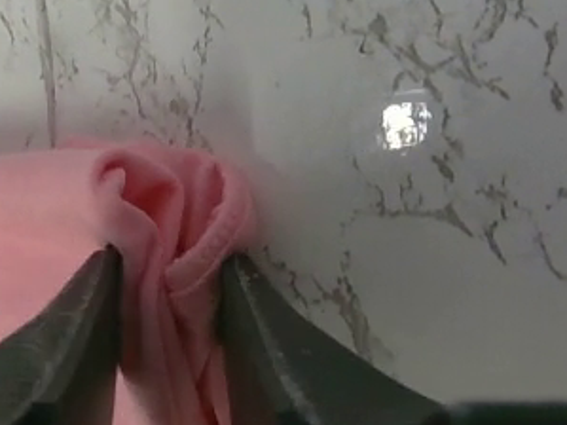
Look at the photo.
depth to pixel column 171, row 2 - 5.7 inches
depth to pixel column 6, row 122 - 7.0 inches
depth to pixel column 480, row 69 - 4.8 inches
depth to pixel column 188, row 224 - 5.8 inches
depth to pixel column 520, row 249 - 5.0 inches
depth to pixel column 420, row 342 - 5.5 inches
